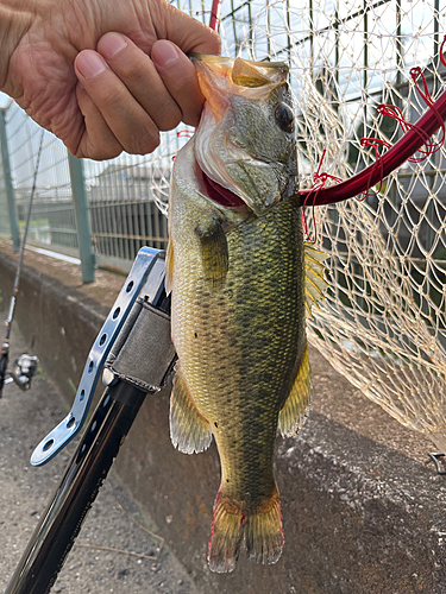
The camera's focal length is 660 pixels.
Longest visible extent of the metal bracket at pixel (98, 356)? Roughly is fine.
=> 14 cm
